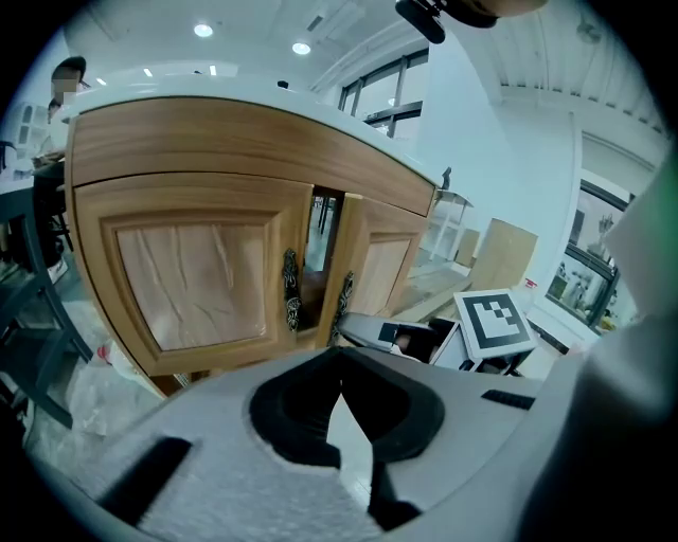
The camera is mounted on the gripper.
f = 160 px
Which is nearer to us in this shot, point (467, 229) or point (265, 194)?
point (265, 194)

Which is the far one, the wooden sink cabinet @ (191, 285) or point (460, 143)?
point (460, 143)

